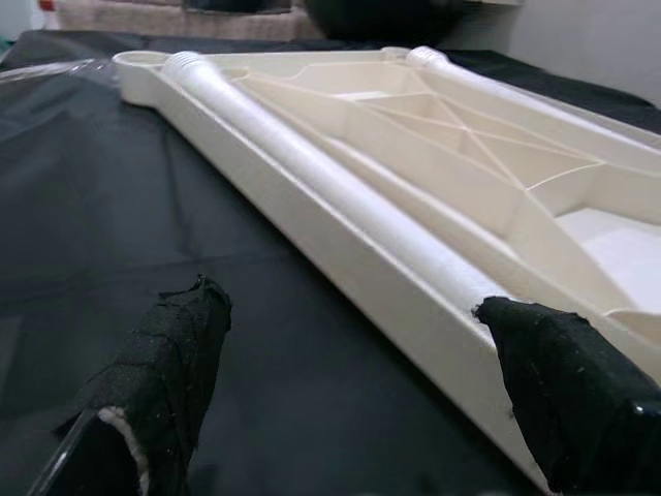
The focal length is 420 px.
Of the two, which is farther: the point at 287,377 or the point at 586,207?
the point at 586,207

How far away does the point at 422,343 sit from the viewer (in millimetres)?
164

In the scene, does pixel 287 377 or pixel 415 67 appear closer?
pixel 287 377

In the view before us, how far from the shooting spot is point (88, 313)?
17.7cm

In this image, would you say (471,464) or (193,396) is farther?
(471,464)

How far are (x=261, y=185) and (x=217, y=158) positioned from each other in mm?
58

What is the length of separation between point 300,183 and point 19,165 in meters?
0.20

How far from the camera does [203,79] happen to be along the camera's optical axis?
29.9cm

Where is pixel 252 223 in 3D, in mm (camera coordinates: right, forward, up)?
(-47, 241, 15)

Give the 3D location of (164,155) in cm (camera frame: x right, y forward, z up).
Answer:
(-12.2, 30.1, 6.8)

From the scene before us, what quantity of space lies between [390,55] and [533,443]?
0.50 meters

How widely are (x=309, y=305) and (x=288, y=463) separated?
7.2cm

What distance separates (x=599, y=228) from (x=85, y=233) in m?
0.31

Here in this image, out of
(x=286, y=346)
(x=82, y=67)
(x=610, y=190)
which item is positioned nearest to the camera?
(x=286, y=346)

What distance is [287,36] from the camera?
3.134ft

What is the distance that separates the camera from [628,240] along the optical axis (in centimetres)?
26.7

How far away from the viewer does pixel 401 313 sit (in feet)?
0.56

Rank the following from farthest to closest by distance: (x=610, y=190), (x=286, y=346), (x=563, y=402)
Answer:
(x=610, y=190) → (x=286, y=346) → (x=563, y=402)

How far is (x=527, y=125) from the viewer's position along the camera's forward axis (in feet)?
1.27

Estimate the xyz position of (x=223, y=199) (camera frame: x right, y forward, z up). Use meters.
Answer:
(-0.069, 0.259, 0.030)

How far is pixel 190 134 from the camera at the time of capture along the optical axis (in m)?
0.30

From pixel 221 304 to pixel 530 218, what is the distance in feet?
0.64

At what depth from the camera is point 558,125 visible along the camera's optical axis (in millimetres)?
362
